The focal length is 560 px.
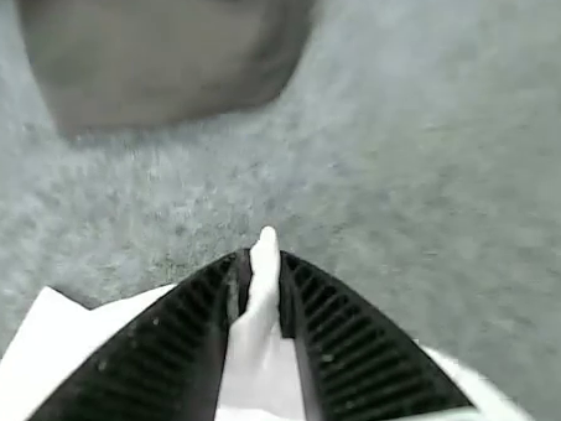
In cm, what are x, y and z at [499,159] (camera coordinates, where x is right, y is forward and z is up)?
(9.8, 25.0, 2.3)

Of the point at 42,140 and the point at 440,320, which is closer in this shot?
the point at 42,140

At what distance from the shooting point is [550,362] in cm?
27.0

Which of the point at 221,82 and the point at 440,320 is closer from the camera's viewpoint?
the point at 221,82

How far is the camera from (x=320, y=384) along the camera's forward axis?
91 mm

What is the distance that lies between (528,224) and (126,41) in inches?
7.54

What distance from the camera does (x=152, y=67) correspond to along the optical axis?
0.211m

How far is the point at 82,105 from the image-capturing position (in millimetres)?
213

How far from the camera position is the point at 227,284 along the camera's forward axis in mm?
118

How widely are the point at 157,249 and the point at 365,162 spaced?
0.094 metres

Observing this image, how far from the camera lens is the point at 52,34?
0.684 ft

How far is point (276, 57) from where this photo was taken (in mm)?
220

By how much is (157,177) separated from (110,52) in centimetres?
5.1

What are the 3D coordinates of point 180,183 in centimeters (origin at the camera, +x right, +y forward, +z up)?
(-4.0, 22.7, 1.1)

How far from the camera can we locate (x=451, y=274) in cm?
25.5

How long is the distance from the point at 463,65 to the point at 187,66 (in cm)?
11.6

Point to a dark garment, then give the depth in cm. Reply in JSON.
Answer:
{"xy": [151, 20], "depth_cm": 20.9}
